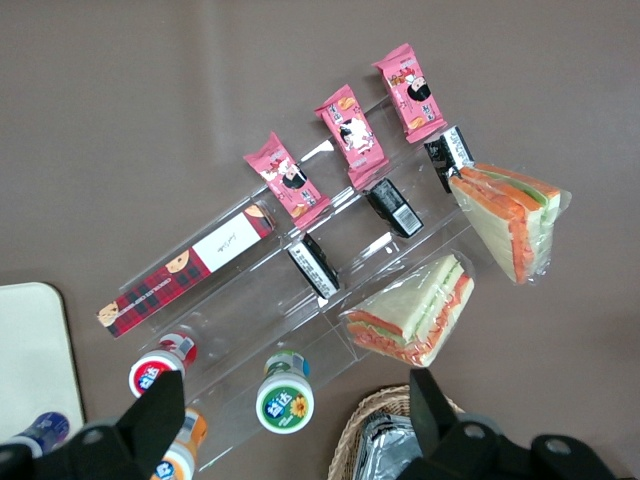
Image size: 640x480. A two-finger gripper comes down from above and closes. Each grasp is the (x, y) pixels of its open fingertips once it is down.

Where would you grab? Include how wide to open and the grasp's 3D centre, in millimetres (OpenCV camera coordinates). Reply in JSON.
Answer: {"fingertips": [[373, 222], [406, 194]], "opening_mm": 53, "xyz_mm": [80, -40, 471]}

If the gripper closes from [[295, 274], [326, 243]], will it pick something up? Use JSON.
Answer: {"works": true}

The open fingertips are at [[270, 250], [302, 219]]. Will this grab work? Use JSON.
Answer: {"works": false, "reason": "slips"}

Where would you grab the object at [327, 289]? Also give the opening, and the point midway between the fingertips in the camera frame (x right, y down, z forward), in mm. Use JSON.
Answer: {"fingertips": [[296, 277], [333, 253]], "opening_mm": 54, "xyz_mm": [-12, 31, 472]}

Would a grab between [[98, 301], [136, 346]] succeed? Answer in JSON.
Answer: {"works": false, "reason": "off_balance"}

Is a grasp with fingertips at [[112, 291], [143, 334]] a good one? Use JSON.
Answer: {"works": false, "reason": "off_balance"}

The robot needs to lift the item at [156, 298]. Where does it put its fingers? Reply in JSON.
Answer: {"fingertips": [[176, 248], [205, 287]]}

